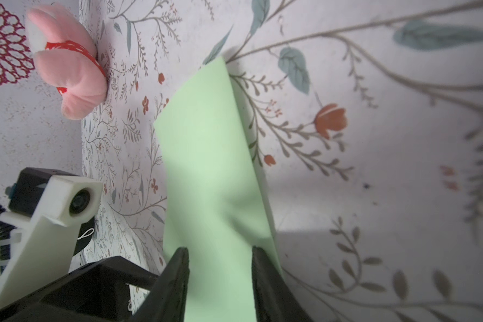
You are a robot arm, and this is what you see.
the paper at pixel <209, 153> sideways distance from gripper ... 6mm to the left
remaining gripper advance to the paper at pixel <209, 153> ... 45mm
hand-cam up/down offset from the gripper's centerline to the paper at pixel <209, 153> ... 34mm up
